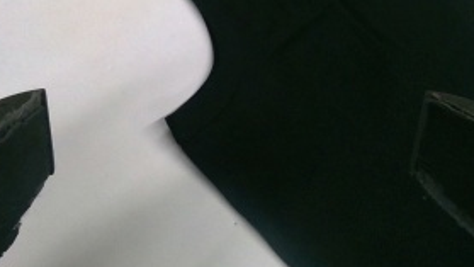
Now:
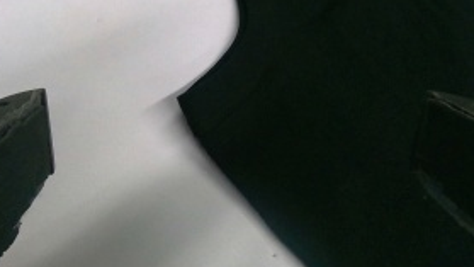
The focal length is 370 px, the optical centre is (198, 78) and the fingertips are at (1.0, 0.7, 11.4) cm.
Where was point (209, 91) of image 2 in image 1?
[188, 114]
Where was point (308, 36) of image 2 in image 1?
[266, 68]
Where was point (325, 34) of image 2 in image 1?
[280, 66]
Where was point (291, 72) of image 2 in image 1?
[251, 96]
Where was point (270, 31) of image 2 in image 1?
[236, 67]
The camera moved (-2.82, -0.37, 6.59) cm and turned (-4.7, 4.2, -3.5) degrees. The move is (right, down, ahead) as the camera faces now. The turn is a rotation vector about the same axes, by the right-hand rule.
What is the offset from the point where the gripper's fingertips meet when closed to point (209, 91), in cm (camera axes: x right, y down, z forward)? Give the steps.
Same point in image 1: (188, 114)
Lens distortion: small
With the camera's turn undone = (188, 114) rotated by (4.7, -4.2, 3.5) degrees = (160, 82)
Shift in x = 160 - 209 = -49 px
Pixels from centre = 160 - 198 = -38 px
Depth = (focal length · move right - pixels from centre · move ahead) / shift = (370 · (-2.82) - (-38) · 6.59) / (-49) = (-1043.4 - (-250.42)) / (-49) = -792.98 / (-49) = 16.2 cm
Right of the camera = (x - centre x) · depth / focal length = (209 - 198) · 16.2 / 370 = 0.5 cm
Down from the camera = (y - centre y) · depth / focal length = (91 - 78) · 16.2 / 370 = 0.6 cm
From the fingertips = (right, down, depth) - fingertips = (0.5, 0.6, 16.2) - (1.0, 0.7, 11.4) = (-0.5, -0.1, 4.8) cm
Would the fingertips close on that exact spot? no
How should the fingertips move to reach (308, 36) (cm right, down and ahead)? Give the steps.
Same point in image 1: (266, 68)
Lens distortion: small
With the camera's turn undone = (266, 68) rotated by (4.7, -4.2, 3.5) degrees = (240, 41)
Shift in x = 240 - 308 = -68 px
Pixels from centre = 240 - 198 = 42 px
Depth = (focal length · move right - pixels from centre · move ahead) / shift = (370 · (-2.82) - 42 · 6.59) / (-68) = (-1043.4 - 276.78) / (-68) = -1320.18 / (-68) = 19.4 cm
Right of the camera = (x - centre x) · depth / focal length = (308 - 198) · 19.4 / 370 = 5.8 cm
Down from the camera = (y - centre y) · depth / focal length = (36 - 78) · 19.4 / 370 = -2.2 cm
From the fingertips = (right, down, depth) - fingertips = (5.8, -2.2, 19.4) - (1.0, 0.7, 11.4) = (4.8, -2.9, 8.0) cm
Would the fingertips close on that exact spot? no
